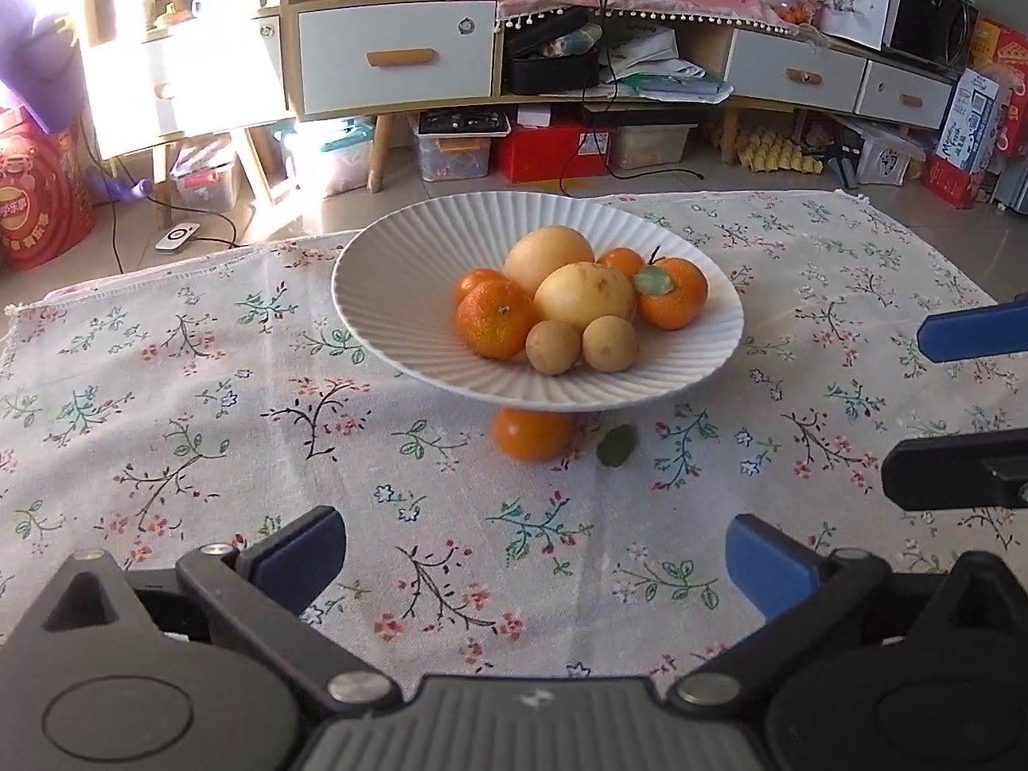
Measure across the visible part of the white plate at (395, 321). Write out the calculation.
True span ≈ 20.7 cm
Edges: (330, 283), (743, 321)
Apparent span = √((743 − 330)² + (321 − 283)²) = 415 px
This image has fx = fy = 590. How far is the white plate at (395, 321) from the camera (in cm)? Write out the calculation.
Distance from the camera = focal length × true span / apparent span = 590 × 20.7 / 415 = 29.4 cm
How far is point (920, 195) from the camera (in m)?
1.549
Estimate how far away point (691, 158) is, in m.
1.400
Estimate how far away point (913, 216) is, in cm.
141.9
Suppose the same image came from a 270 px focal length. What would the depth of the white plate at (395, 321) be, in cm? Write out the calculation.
Distance from the camera = focal length × true span / apparent span = 270 × 20.7 / 415 = 13.5 cm
